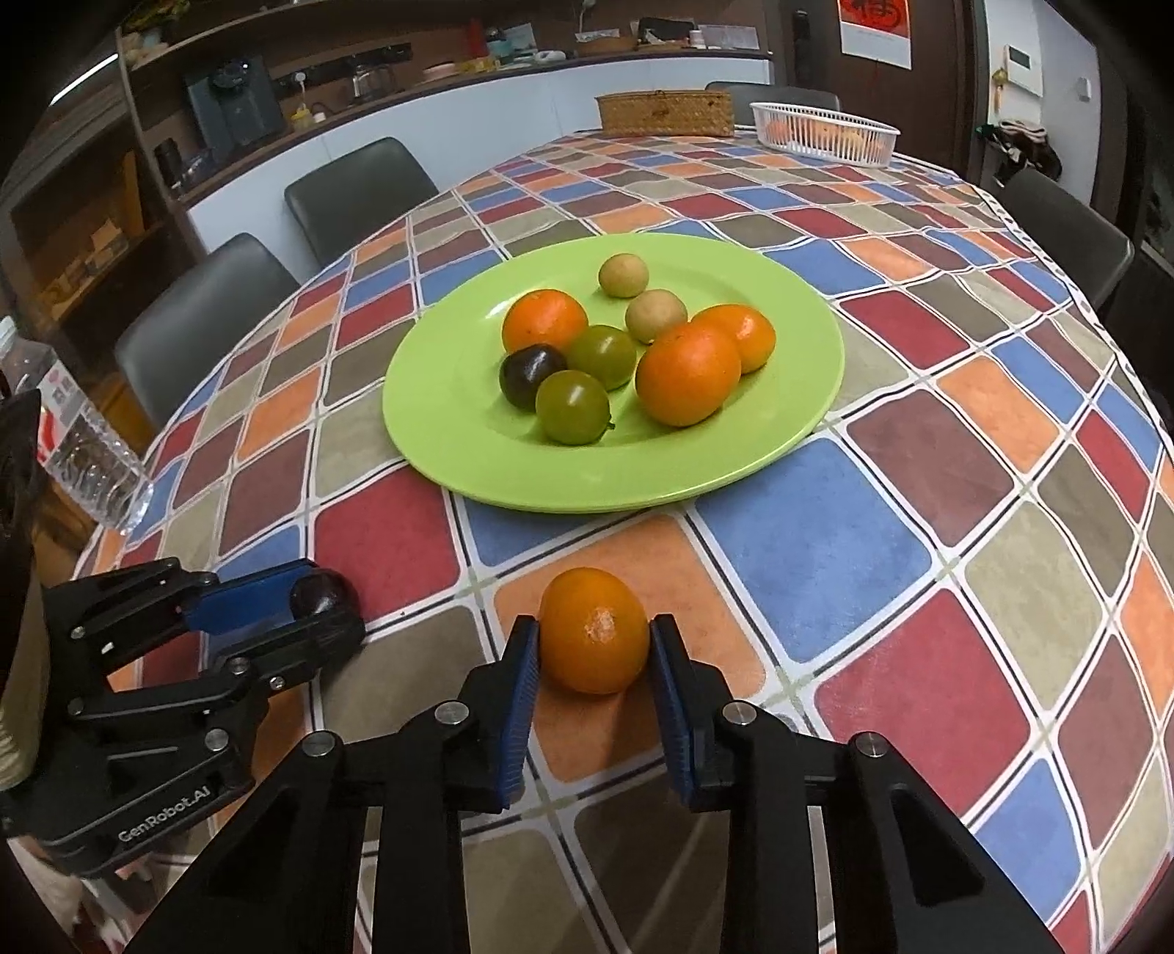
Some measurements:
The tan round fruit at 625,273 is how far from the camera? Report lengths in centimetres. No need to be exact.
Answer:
I'd estimate 22 centimetres.
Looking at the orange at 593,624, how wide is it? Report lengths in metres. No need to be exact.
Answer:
Roughly 0.03 metres.
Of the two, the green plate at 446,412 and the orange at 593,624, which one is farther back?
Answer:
It would be the green plate.
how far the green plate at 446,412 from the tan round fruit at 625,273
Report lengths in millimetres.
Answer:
They're about 121 millimetres apart.
